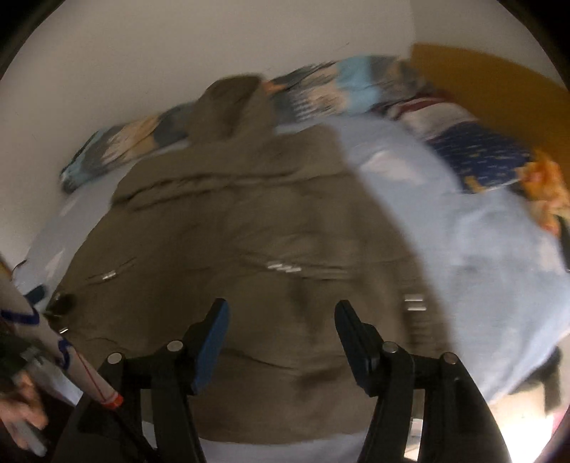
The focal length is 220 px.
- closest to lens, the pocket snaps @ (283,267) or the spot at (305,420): spot at (305,420)
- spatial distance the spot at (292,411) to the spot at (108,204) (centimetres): 65.9
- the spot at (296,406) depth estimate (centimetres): 13.6
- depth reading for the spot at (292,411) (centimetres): 13.5
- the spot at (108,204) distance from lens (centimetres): 47.9
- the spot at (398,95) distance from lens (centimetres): 60.7
